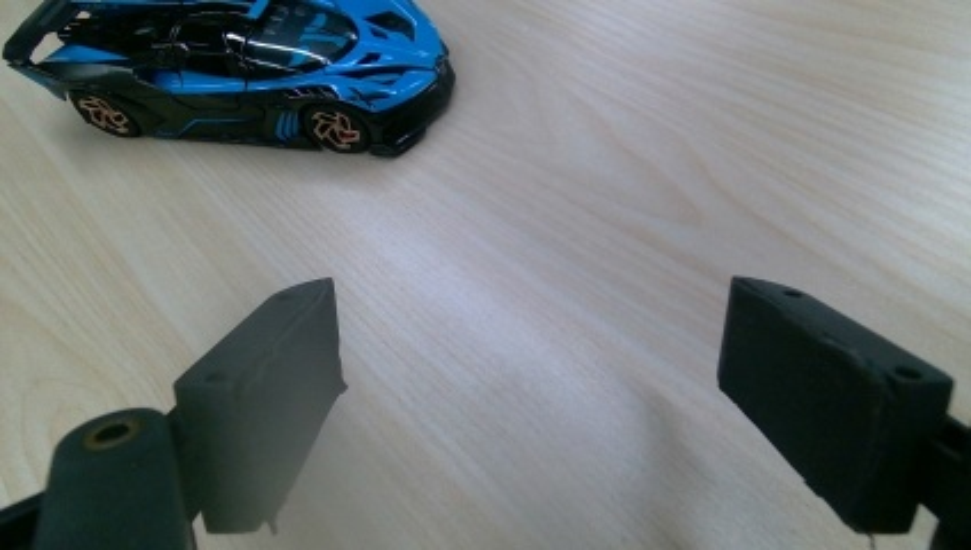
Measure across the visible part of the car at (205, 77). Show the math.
Real size ≈ 14.3 cm
Endpoints: (33, 77), (454, 77)
Size in the image = 454 - 33 = 421 px
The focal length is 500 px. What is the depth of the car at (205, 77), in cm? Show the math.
Distance = focal length × real size / size in the image = 500 × 14.3 / 421 = 17.0 cm
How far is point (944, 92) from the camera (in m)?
0.17
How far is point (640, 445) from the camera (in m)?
0.12
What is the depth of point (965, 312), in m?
0.13
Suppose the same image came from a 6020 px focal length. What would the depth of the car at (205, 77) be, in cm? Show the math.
Distance = focal length × real size / size in the image = 6020 × 14.3 / 421 = 204.5 cm
